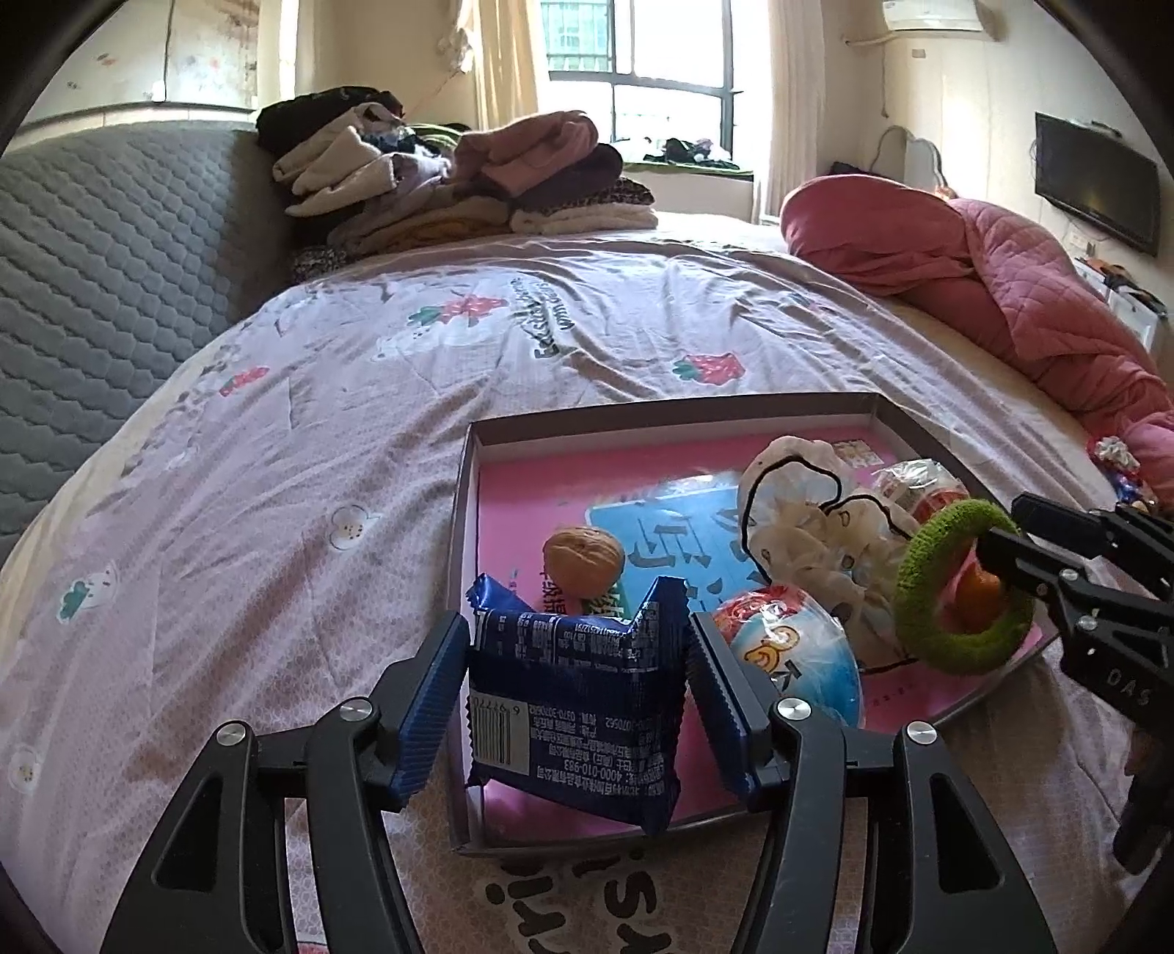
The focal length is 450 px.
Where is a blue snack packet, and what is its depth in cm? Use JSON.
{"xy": [577, 704], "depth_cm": 10.0}
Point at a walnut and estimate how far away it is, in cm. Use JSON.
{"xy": [585, 558], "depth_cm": 18.5}
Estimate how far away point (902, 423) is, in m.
0.268
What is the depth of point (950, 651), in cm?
12.6
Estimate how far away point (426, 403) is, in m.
0.327
